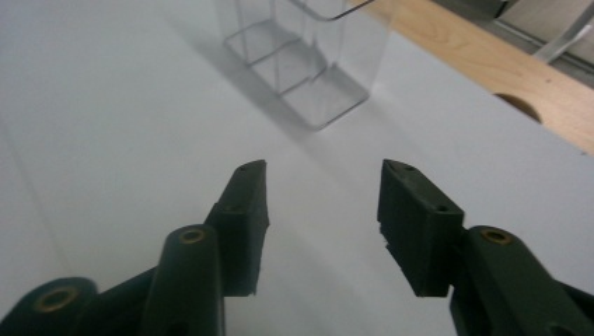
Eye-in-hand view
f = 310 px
Please tell me the depth of the spot at pixel (191, 38) as seen from the camera. (in cm) Tell me briefly.
Roughly 26.7 cm.
Distance of the spot at pixel (551, 37) from the lens? (in cm) Tell me briefly.
Roughly 129.9 cm.
What's the range from the camera to the spot at pixel (35, 88)? (in cm) Tell me briefly.
23.2 cm from the camera.
I'd like to know how much farther the spot at pixel (572, 52) is than the spot at pixel (429, 233) from where the camera is. (in cm) Answer in a sentence.
It's 114.1 cm farther away.
What depth does the camera see the spot at pixel (458, 143) at? (in cm) Tell me briefly.
Depth: 21.2 cm.
For this image, determine the depth of the spot at pixel (359, 62). (in cm) Tell me briefly.
Somewhere near 18.4 cm.
how far is it the spot at pixel (191, 38) to the spot at pixel (551, 37)
(in cm) Tell me briefly.
Around 163.9 cm.
dist the spot at pixel (35, 88) to the spot at pixel (359, 62)? (in cm) Tell me briefly.
Straight line: 24.3 cm.
